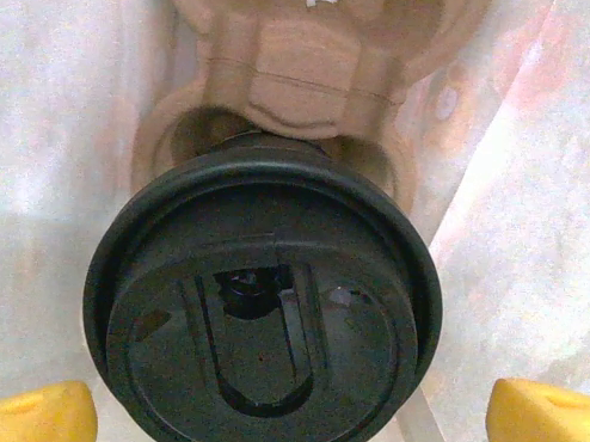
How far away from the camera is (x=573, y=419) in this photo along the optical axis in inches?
2.85

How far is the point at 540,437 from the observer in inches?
3.01

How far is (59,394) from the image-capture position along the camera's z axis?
0.082 meters

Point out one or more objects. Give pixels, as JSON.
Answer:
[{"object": "cardboard carrier", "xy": [300, 51]}, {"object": "takeout coffee", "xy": [263, 319]}, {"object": "paper bag", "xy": [7, 123]}]

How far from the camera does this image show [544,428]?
0.075m

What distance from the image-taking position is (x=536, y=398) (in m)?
0.080

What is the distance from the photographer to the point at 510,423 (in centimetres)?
8.6

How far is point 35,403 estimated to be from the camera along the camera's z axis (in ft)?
0.259
